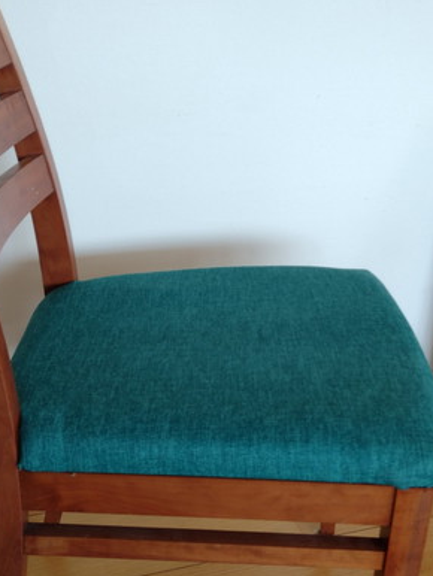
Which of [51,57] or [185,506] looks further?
[51,57]

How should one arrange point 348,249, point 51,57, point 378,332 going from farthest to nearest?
point 348,249 > point 51,57 > point 378,332

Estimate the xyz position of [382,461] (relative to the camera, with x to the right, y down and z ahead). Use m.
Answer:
(0.15, 0.16, 0.70)

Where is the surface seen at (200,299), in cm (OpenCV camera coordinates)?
(-2, 1, 94)

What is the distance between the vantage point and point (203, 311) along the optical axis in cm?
91

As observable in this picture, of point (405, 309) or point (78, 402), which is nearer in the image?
point (78, 402)

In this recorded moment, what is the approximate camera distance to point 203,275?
1019 millimetres

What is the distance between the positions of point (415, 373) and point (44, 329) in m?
0.42

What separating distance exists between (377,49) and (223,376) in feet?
2.50

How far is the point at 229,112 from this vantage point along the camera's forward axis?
4.17 feet

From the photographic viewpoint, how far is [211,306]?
36.2 inches

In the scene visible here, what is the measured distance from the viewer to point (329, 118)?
132 cm

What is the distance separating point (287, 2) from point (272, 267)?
45 cm

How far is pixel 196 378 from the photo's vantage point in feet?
2.50

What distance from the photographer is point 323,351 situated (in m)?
0.81

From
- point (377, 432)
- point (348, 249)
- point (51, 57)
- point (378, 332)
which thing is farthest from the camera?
point (348, 249)

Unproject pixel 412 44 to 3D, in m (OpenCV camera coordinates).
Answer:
(0.33, -0.40, 1.31)

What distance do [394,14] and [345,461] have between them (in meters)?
0.86

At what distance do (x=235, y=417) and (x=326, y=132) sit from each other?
0.74 metres

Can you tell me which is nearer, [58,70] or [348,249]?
[58,70]

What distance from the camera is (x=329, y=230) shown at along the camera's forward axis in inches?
54.6

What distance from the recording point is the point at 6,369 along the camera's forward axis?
0.72 meters
